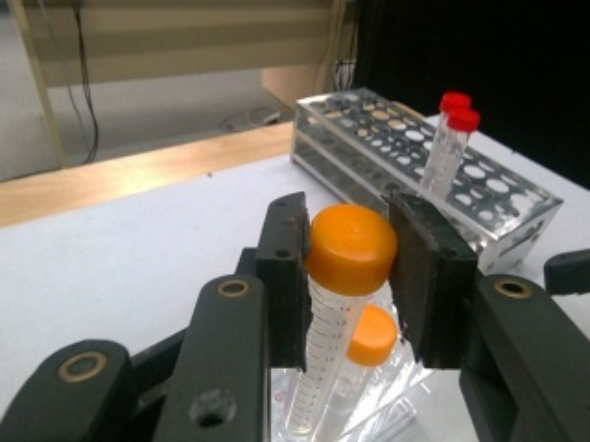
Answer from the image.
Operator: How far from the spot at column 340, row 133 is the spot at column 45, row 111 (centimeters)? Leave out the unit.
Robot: 139
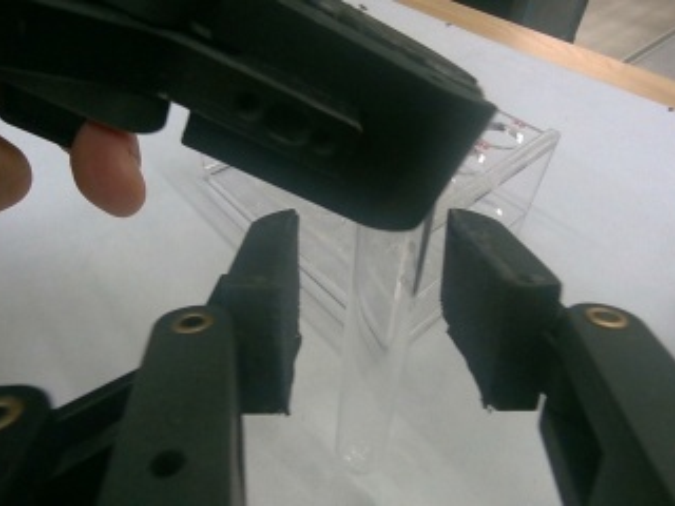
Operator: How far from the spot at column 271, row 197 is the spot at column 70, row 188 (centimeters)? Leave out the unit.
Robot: 11
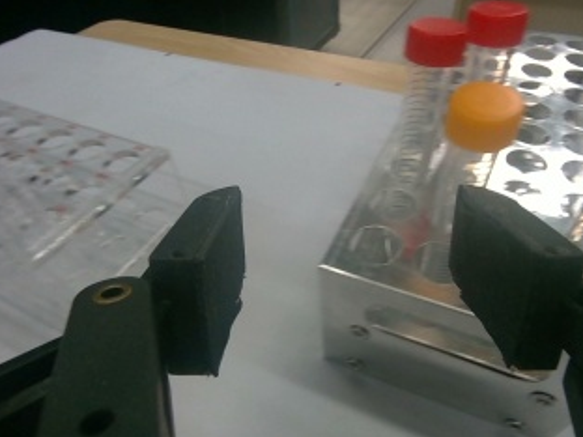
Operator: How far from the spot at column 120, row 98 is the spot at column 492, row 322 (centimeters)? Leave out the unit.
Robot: 39
